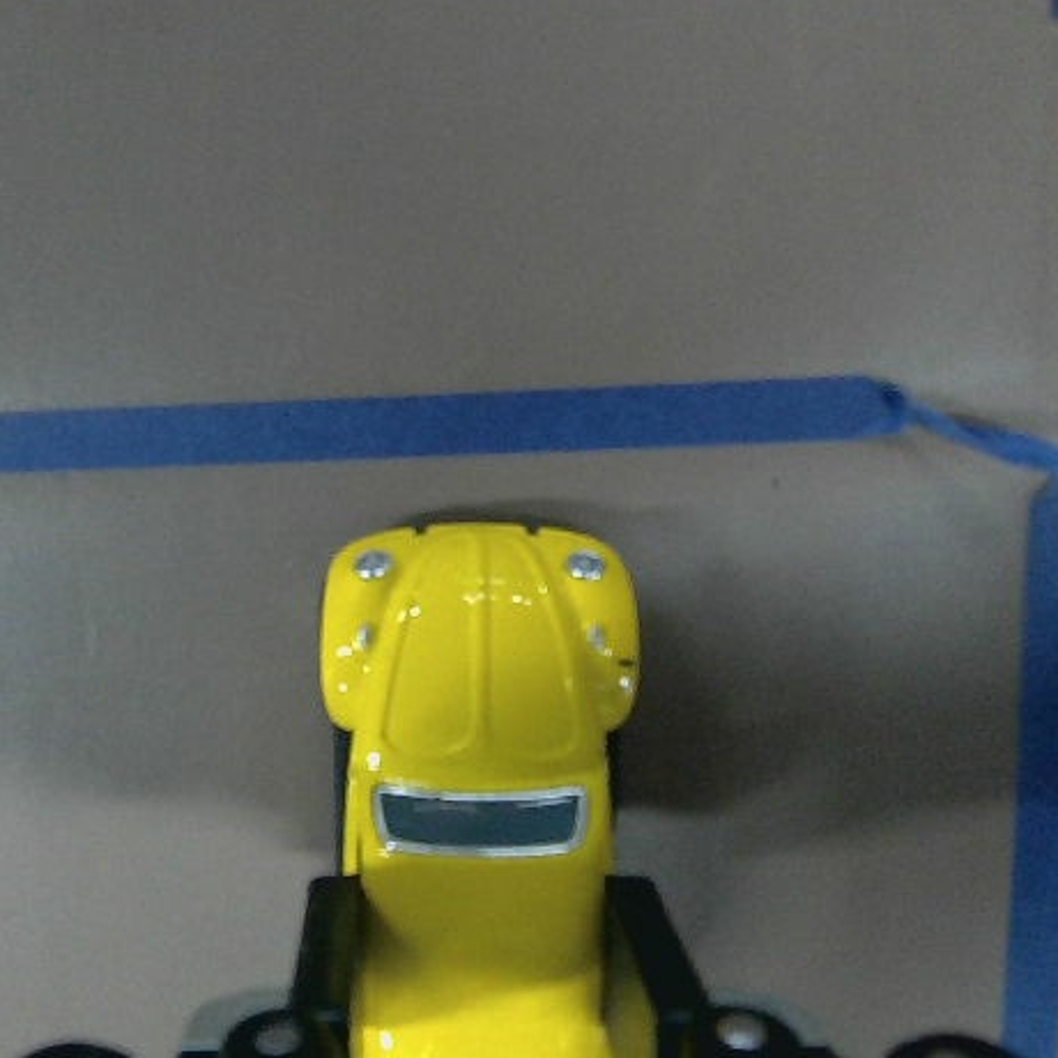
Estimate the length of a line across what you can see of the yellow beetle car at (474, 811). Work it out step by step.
True size ≈ 3.9 cm
Opposite edges: (343, 816), (610, 807)
Size in pixels = √((610 - 343)² + (816 - 807)²) = 267 px
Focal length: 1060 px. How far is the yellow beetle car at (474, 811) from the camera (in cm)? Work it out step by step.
Distance = focal length · true size / size in pixels = 1060 · 3.9 / 267 = 15.5 cm
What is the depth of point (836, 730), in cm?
18.1
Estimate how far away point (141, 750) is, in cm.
18.9
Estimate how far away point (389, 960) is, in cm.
15.1
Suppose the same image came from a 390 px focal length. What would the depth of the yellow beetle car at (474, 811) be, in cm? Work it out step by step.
Distance = focal length · true size / size in pixels = 390 · 3.9 / 267 = 5.7 cm
